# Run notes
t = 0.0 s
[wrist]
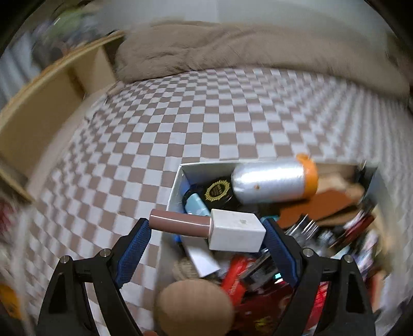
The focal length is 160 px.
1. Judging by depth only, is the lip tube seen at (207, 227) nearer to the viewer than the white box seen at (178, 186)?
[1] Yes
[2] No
[1] Yes
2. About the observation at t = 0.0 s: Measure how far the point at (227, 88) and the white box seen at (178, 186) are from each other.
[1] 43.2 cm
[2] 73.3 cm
[1] 43.2 cm
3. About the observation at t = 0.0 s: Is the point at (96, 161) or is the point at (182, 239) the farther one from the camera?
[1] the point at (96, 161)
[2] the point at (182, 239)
[1] the point at (96, 161)
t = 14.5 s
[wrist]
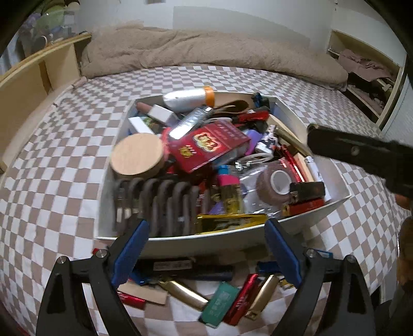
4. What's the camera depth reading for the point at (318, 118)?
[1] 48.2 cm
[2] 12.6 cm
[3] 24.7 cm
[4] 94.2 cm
[1] 48.2 cm
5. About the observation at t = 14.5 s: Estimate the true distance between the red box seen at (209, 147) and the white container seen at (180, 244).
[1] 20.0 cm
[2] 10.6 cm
[2] 10.6 cm
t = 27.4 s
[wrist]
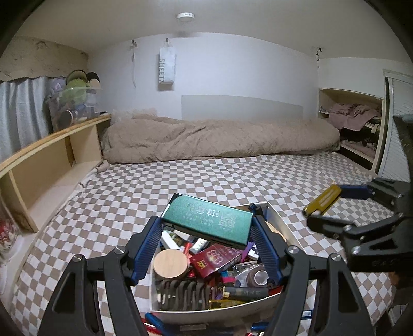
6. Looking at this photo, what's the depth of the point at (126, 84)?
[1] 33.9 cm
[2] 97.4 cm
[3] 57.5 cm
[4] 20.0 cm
[2] 97.4 cm
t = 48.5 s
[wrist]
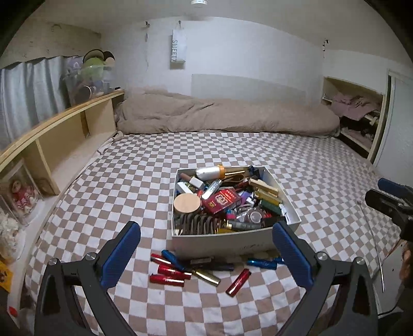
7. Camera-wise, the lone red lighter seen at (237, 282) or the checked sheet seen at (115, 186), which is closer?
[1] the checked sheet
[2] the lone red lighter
[2] the lone red lighter
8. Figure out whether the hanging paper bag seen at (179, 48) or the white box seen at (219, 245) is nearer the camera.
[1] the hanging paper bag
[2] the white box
[2] the white box
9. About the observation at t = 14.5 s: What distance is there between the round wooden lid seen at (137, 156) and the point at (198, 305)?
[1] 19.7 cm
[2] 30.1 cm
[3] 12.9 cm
[1] 19.7 cm
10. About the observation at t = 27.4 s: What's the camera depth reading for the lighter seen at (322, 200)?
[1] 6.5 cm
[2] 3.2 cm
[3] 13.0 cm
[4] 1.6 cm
[3] 13.0 cm
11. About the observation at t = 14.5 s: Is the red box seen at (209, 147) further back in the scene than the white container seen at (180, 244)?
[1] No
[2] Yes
[2] Yes
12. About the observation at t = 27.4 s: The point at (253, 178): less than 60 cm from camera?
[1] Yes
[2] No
[2] No
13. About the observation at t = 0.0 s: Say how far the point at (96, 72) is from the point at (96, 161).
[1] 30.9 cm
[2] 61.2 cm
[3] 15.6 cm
[2] 61.2 cm
